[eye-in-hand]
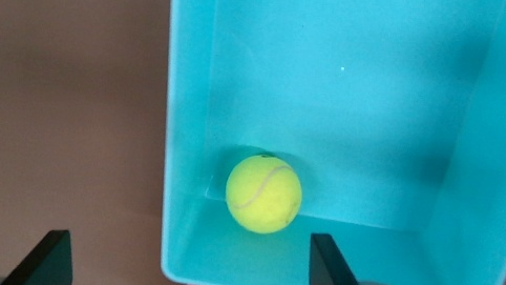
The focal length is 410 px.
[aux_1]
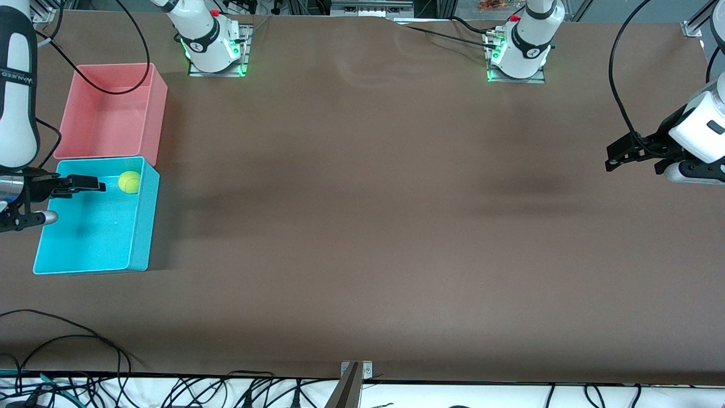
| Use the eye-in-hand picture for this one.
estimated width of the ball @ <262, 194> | 6.3 centimetres |
